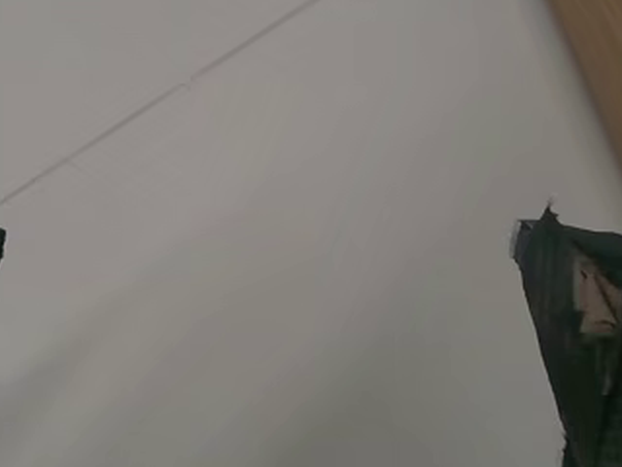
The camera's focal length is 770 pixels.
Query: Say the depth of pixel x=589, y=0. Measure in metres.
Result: Its depth is about 0.254 metres.
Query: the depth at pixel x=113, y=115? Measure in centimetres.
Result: Pixel x=113, y=115 sits about 24.7 centimetres away.
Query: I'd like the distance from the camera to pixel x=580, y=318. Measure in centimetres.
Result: That's 8.9 centimetres.
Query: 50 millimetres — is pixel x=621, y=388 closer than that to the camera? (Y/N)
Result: N
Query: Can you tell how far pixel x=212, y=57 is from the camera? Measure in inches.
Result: Roughly 10.4 inches from the viewpoint.
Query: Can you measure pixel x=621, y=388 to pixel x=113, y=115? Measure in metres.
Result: Estimated: 0.198 metres.
